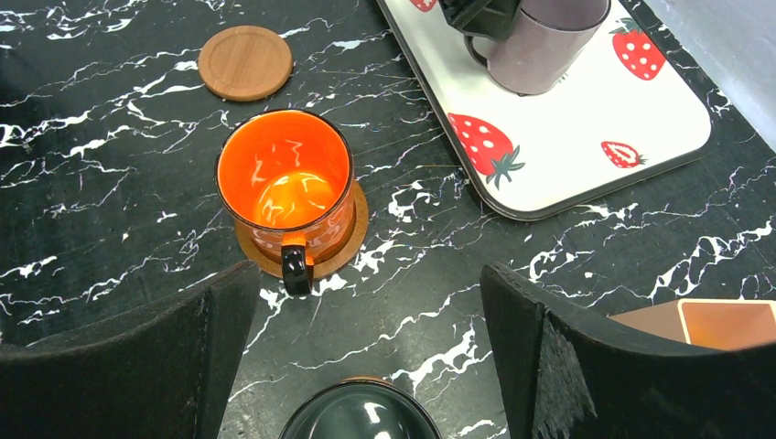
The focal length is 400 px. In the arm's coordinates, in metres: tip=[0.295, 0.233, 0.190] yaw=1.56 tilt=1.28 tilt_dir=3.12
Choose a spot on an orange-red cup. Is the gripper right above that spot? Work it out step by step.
Orange-red cup: at (284, 162)
Where the gripper would land: (362, 335)
Gap right in the picture ≈ -0.063 m
Gap up in the picture ≈ 0.123 m
Picture right, in the arm's axes = (cos(yaw), sin(yaw)) = (cos(1.56), sin(1.56)) = (0.011, 1.000)
Picture up, in the arm's axes = (-sin(yaw), cos(yaw)) = (-1.000, 0.011)
Move = gap right × picture right + gap up × picture up = -0.063 × (0.011, 1.000) + 0.123 × (-1.000, 0.011) = (-0.124, -0.062) m
Goal = tip + move = (0.295, 0.233) + (-0.124, -0.062) = (0.171, 0.171) m
Distance to move = √((-0.124)² + (-0.062)²) = 0.139 m
Lined up (within 0.02 m)? 0.139 ≥ 0.02, so no
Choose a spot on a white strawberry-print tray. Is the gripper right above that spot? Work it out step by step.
White strawberry-print tray: at (556, 146)
Where the gripper would land: (362, 335)
Gap right in the picture ≈ 0.183 m
Gap up in the picture ≈ 0.174 m
Picture right, in the arm's axes = (cos(yaw), sin(yaw)) = (cos(1.56), sin(1.56)) = (0.011, 1.000)
Picture up, in the arm's axes = (-sin(yaw), cos(yaw)) = (-1.000, 0.011)
Move = gap right × picture right + gap up × picture up = 0.183 × (0.011, 1.000) + 0.174 × (-1.000, 0.011) = (-0.172, 0.185) m
Goal = tip + move = (0.295, 0.233) + (-0.172, 0.185) = (0.123, 0.418) m
Distance to move = √((-0.172)² + 0.185²) = 0.253 m
Lined up (within 0.02 m)? 0.253 ≥ 0.02, so no
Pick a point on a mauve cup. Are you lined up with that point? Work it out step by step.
Mauve cup: at (532, 58)
Where the gripper would land: (362, 335)
Gap right in the picture ≈ 0.147 m
Gap up in the picture ≈ 0.231 m
Picture right, in the arm's axes = (cos(yaw), sin(yaw)) = (cos(1.56), sin(1.56)) = (0.011, 1.000)
Picture up, in the arm's axes = (-sin(yaw), cos(yaw)) = (-1.000, 0.011)
Move = gap right × picture right + gap up × picture up = 0.147 × (0.011, 1.000) + 0.231 × (-1.000, 0.011) = (-0.229, 0.150) m
Goal = tip + move = (0.295, 0.233) + (-0.229, 0.150) = (0.066, 0.383) m
Distance to move = √((-0.229)² + 0.150²) = 0.274 m
Lined up (within 0.02 m)? 0.274 ≥ 0.02, so no
